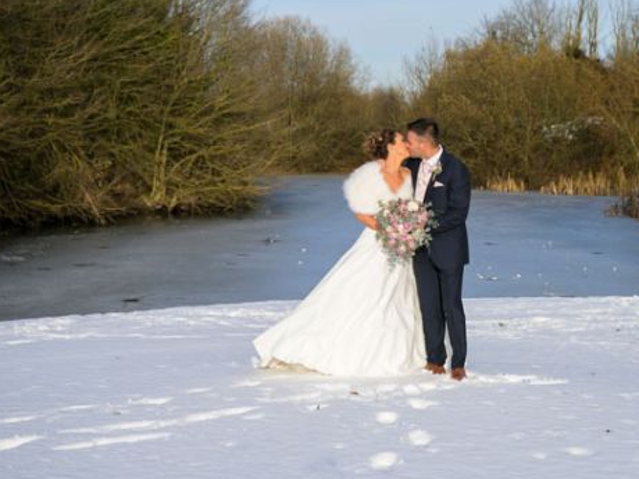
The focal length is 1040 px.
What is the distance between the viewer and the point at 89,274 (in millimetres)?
15927

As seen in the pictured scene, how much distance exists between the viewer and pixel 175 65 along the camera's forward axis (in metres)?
26.6

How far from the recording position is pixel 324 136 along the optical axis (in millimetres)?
50655

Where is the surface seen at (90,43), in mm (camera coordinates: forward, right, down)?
(23671, -5068, -4361)

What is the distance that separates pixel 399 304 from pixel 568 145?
100ft

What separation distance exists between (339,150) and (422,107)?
12465mm

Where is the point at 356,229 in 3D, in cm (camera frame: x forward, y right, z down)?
(2216, 78, -21)

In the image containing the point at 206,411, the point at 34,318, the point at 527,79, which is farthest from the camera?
the point at 527,79

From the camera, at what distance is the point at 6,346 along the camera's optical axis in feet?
28.6

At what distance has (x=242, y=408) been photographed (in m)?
5.85

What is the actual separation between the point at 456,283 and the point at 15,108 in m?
17.6

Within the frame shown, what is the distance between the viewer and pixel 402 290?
6.74 meters

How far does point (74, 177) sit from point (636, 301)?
56.7 ft

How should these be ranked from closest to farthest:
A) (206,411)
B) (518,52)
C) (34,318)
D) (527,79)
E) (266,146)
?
(206,411)
(34,318)
(266,146)
(527,79)
(518,52)

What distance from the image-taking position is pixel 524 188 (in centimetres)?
3568

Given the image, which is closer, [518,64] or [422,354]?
[422,354]

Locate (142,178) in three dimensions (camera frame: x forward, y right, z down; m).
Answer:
(28.43, -4.73, -1.64)

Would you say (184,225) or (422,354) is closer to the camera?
(422,354)

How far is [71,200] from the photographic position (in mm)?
25484

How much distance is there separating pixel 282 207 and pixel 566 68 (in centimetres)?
1362

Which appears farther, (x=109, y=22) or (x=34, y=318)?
(x=109, y=22)

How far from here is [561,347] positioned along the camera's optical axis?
8027 mm

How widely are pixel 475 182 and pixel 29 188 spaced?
17215 millimetres
